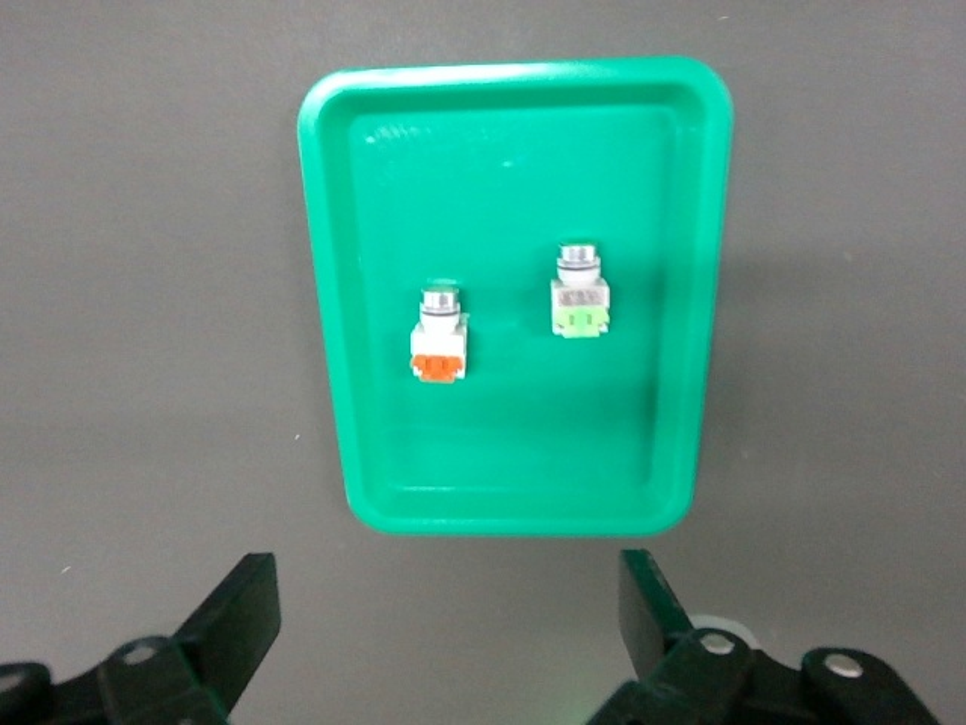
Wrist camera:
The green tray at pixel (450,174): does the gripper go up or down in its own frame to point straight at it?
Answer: Up
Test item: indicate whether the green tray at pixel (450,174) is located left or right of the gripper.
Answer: Left
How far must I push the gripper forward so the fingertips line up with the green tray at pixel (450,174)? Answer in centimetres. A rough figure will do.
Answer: 24 cm
